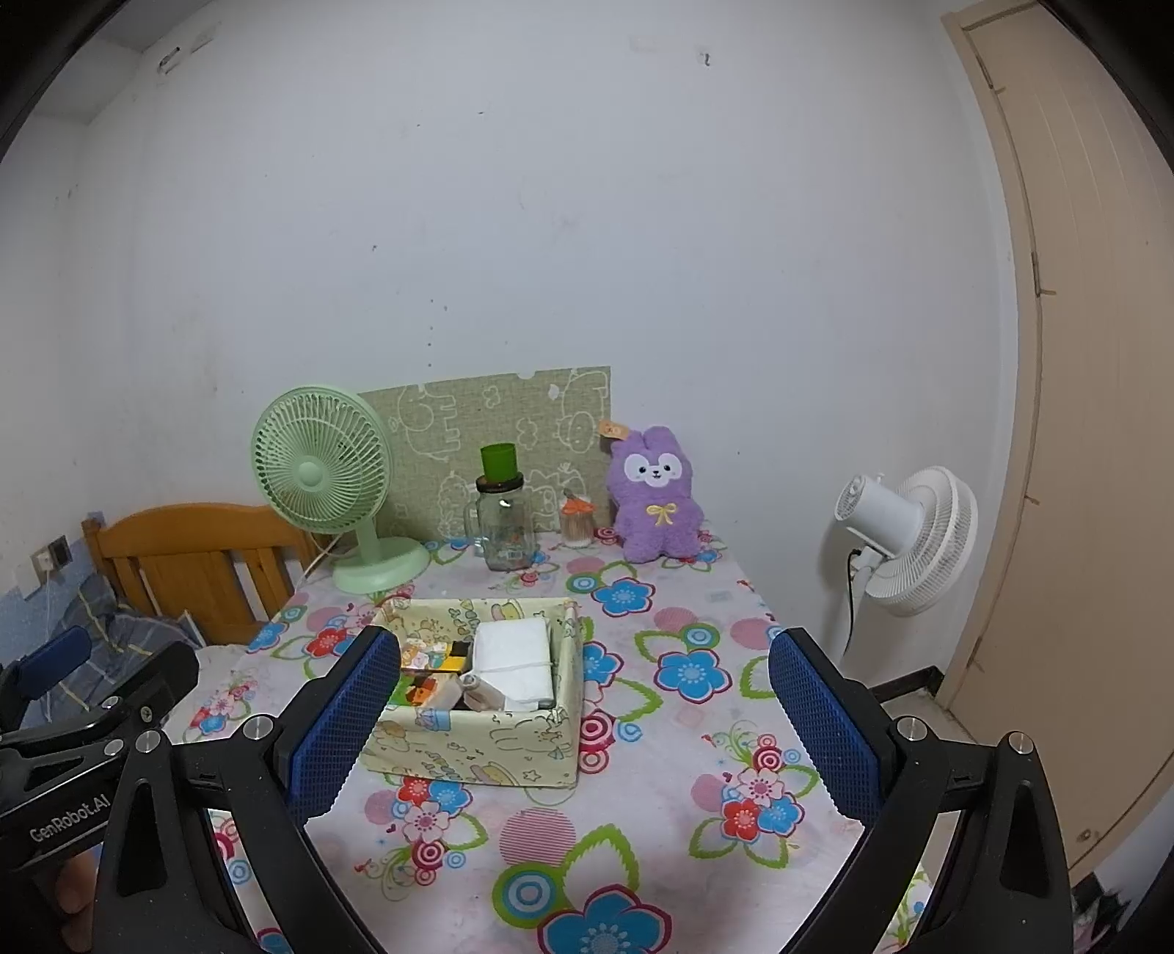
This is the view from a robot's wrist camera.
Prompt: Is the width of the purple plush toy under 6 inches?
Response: Yes

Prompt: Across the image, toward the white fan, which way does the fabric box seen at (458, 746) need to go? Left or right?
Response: Right

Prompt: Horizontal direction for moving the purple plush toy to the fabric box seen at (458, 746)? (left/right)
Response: Left

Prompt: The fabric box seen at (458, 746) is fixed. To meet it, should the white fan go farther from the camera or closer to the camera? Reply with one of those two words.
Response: Closer

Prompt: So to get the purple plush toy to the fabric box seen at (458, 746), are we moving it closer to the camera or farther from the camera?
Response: Closer

